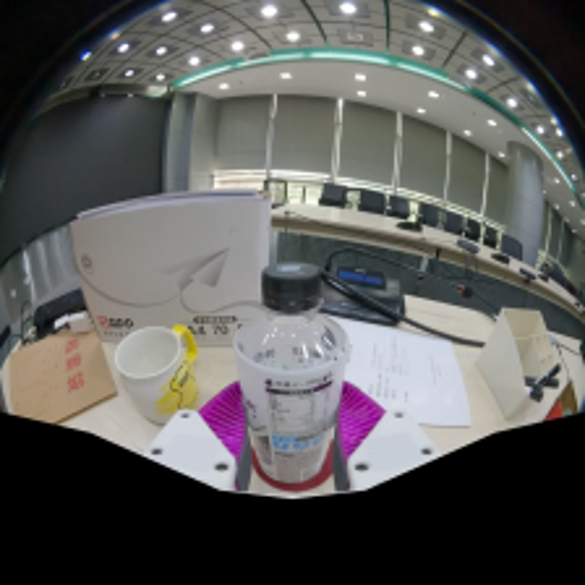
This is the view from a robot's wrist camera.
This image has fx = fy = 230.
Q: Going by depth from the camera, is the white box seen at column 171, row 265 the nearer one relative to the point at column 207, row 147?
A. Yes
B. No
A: A. Yes
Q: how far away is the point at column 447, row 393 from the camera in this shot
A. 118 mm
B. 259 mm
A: B. 259 mm
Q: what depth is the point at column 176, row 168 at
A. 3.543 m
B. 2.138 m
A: A. 3.543 m
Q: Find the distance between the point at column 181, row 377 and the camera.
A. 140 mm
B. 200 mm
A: B. 200 mm
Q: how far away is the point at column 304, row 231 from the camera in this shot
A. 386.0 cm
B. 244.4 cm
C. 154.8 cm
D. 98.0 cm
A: C. 154.8 cm
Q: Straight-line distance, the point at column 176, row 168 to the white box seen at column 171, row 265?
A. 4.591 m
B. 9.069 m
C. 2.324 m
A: A. 4.591 m
